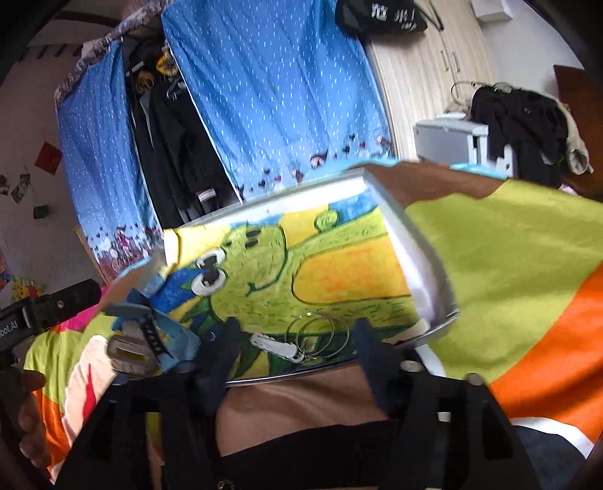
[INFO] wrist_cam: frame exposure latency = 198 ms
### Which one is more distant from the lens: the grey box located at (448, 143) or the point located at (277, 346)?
The grey box

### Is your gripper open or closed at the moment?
Open

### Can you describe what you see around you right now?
I'm over a bed with a colourful blanket, where a tray with a green cartoon animal on it holds a small white object and a thin looped cord. A blue strap with a digital-watch-like face is at the tray's left edge. Behind the bed are blue patterned curtains, hanging dark clothes and a pale wooden cabinet.

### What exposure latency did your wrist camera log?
198 ms

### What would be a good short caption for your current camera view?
Cartoon-decorated tray on a colourful bed

